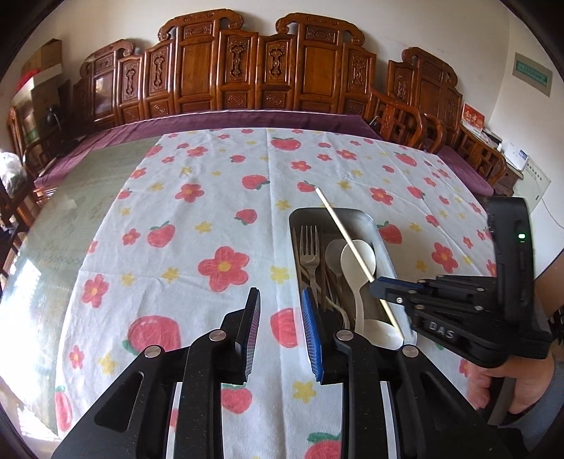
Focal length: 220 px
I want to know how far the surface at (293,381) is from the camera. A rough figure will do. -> 195 mm
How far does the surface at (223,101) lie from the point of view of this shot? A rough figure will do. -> 1023 mm
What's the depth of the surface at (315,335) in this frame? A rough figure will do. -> 86 mm
